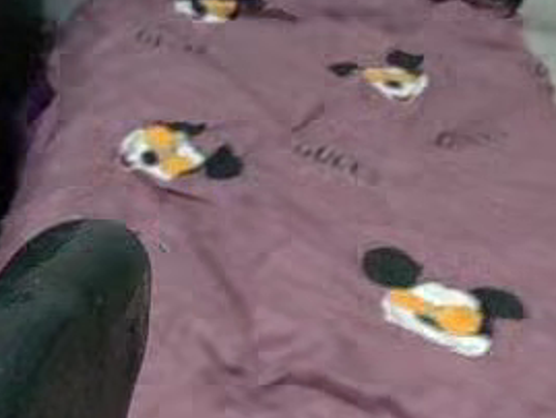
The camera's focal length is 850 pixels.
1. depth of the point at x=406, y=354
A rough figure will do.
Approximately 62 centimetres.
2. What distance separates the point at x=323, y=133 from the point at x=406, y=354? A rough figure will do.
Approximately 35 centimetres.
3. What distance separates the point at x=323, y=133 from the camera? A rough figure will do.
Approximately 91 centimetres.
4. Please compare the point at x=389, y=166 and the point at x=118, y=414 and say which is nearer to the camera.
The point at x=118, y=414.
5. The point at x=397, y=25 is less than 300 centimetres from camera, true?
Yes.
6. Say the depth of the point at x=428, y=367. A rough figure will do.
Approximately 61 centimetres.
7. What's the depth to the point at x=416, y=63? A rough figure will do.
Approximately 108 centimetres.
